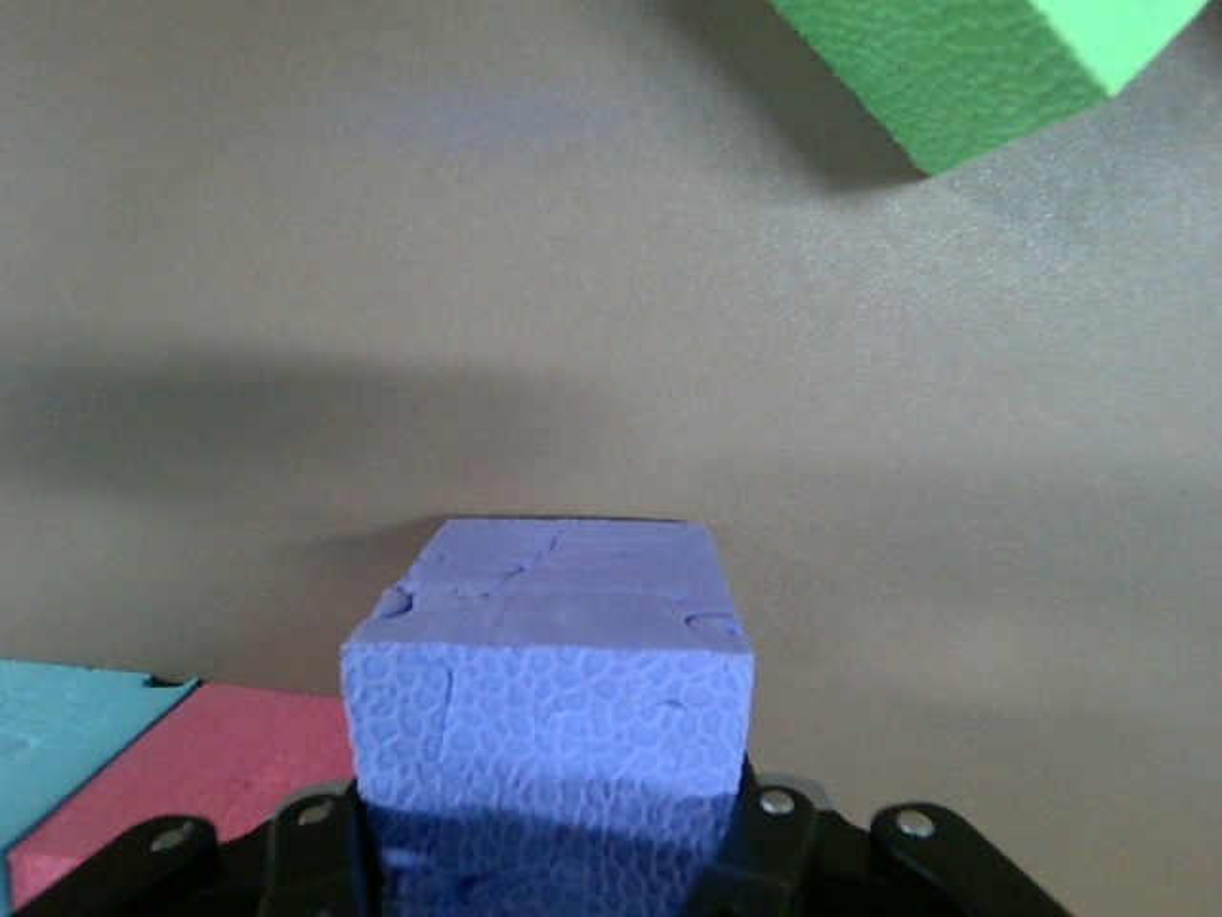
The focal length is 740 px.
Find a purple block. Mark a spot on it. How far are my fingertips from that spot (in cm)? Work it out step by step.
Where the fingertips would meet: pixel (567, 730), depth ≈ 16.4 cm
Purple block: pixel (548, 679), depth ≈ 10.3 cm
Forward = object depth − fingertip depth = 10.3 − 16.4 = -6.1 cm
Right of the fingertips ≈ 0.2 cm
Down from the fingertips ≈ -2.9 cm
Straight-line distance = √(forward² + right² + down²) = √((-6.1)² + 0.2² + (-2.9)²) = 6.8 cm
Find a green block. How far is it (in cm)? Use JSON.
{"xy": [961, 77], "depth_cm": 12.0}
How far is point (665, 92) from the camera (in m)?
0.154
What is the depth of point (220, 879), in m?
0.104
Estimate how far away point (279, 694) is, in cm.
18.4
